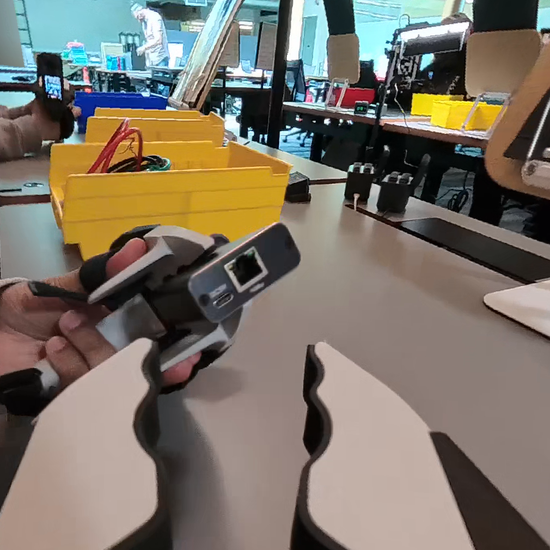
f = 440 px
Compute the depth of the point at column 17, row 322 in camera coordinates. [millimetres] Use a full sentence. Relative to the camera, the point at column 17, row 322 sits at a depth of 257 mm.
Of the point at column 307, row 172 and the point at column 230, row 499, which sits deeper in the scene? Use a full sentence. Checking the point at column 307, row 172 against the point at column 230, row 499, the farther from the camera turns out to be the point at column 307, row 172.
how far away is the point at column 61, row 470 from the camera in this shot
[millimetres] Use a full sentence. In this image, the depth of the point at column 61, row 470 is roughly 72 mm.
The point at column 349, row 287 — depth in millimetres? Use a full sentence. Along the camera's viewing axis, the point at column 349, row 287 is 529 mm out.
